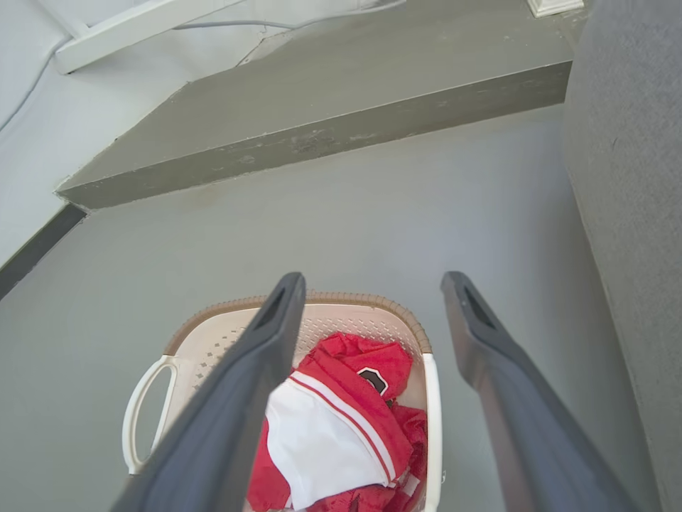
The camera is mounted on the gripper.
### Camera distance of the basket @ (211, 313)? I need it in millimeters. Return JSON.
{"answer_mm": 372}

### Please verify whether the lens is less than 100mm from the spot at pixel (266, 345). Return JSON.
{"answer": true}

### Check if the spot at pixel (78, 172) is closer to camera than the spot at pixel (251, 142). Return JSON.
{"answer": false}

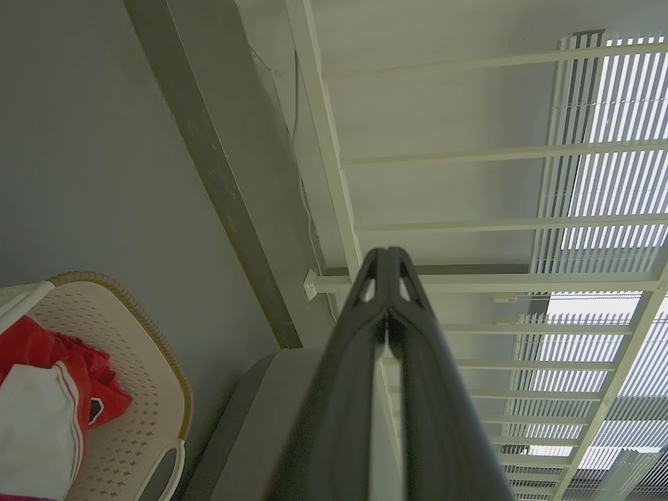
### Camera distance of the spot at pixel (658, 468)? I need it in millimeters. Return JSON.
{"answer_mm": 1487}

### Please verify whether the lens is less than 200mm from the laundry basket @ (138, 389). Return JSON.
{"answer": false}

